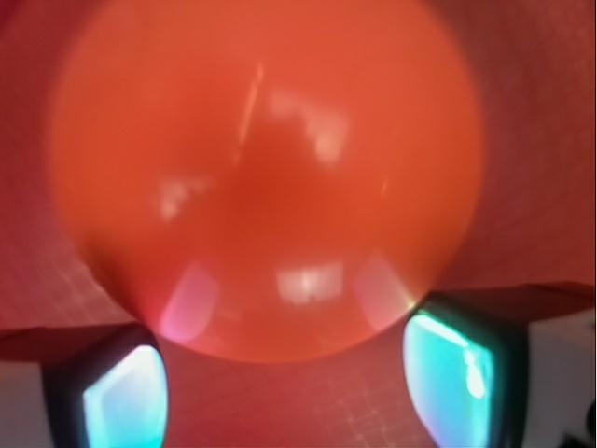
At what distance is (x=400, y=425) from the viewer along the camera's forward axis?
3.40 inches

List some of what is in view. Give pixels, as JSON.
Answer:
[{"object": "button", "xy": [270, 177]}]

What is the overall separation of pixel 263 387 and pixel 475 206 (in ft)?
0.243

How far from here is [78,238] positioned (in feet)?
0.253

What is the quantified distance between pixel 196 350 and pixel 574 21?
5.24 inches

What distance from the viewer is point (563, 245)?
77 millimetres

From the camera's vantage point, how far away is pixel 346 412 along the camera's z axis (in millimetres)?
85

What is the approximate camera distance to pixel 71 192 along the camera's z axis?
74 mm

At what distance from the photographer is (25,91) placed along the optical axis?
71 mm

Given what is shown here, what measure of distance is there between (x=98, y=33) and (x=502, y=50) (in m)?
0.097

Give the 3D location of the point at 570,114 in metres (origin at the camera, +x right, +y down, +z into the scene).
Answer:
(0.073, -0.029, 0.070)

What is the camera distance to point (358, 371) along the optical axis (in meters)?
0.084

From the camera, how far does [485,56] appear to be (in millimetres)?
69

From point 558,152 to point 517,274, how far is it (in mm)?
33

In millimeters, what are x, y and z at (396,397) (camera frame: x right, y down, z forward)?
(32, 48, 85)
